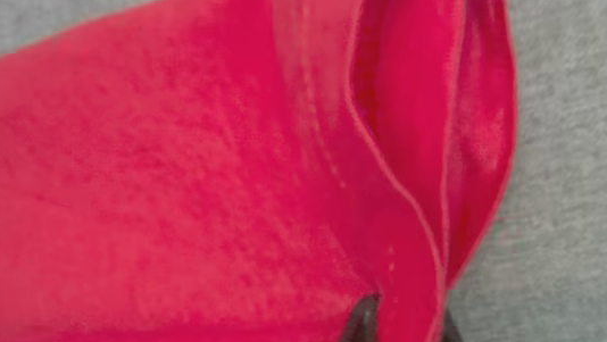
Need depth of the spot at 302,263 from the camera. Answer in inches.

about 4.0 in

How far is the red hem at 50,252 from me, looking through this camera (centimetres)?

about 12.0 cm

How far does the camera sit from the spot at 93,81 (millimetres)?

about 121 mm

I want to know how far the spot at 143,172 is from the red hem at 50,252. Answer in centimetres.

about 2.7 cm

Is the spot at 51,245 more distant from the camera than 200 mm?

no

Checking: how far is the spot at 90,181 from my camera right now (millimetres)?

about 121 mm

